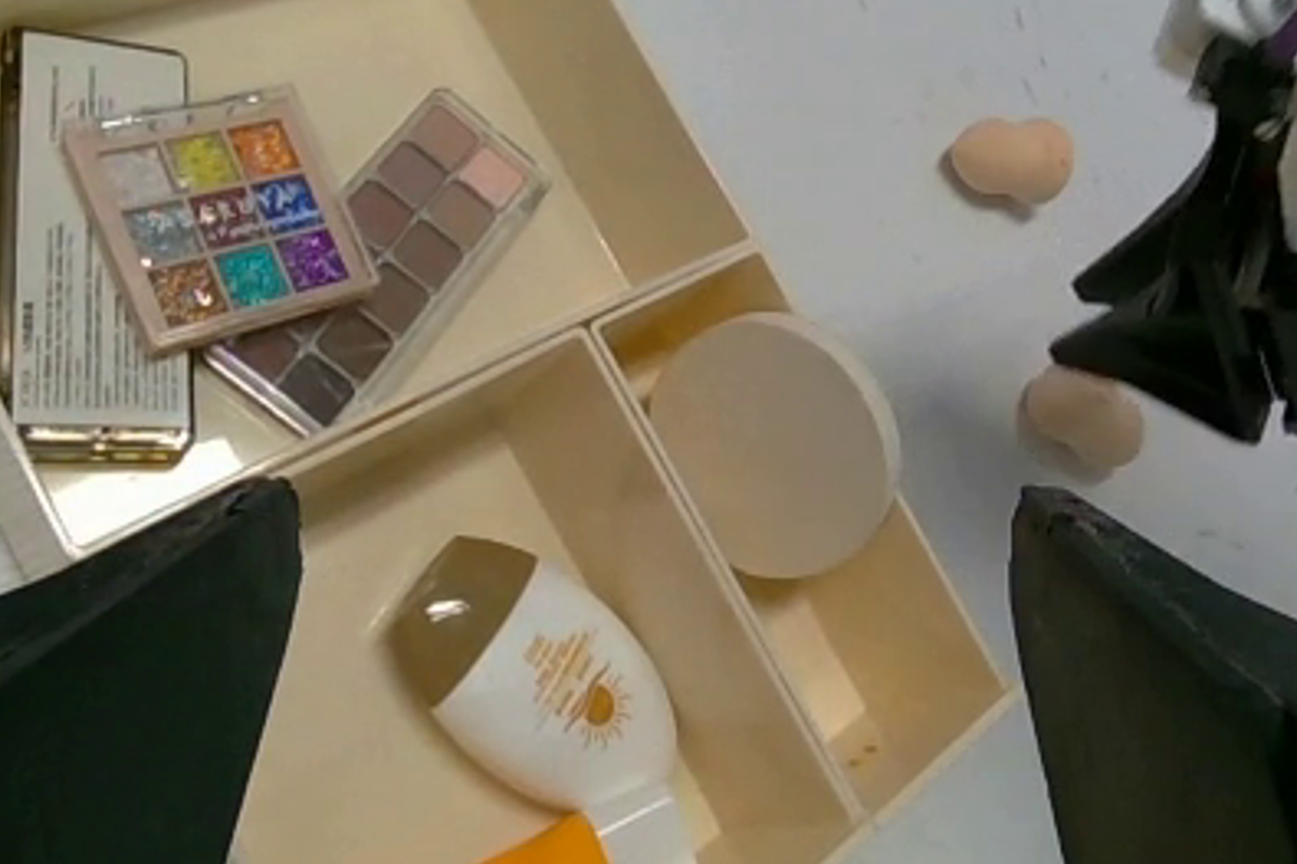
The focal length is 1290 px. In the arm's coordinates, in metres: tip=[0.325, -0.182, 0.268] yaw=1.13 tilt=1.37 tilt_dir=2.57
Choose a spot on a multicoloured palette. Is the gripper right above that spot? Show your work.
Multicoloured palette: at (218, 221)
Going straight down, the gripper lands at: (191, 774)
Offset right in the image ≈ -0.023 m (measured parallel to the ground, though from here the point appears right of the landing spot)
Offset up in the image ≈ 0.152 m
Image right, in the arm's axes = (cos(yaw), sin(yaw)) = (cos(1.13), sin(1.13)) = (0.427, 0.904)
Image up, in the arm's axes = (-sin(yaw), cos(yaw)) = (-0.904, 0.427)
Move = offset right × image right + offset up × image up = -0.023 × (0.427, 0.904) + 0.152 × (-0.904, 0.427) = (-0.147, 0.044) m
Target = tip + move = (0.325, -0.182) + (-0.147, 0.044) = (0.178, -0.138) m
Length of the move = √((-0.147)² + 0.044²) = 0.153 m
Lined up (within 0.02 m)? 0.153 ≥ 0.02, so no
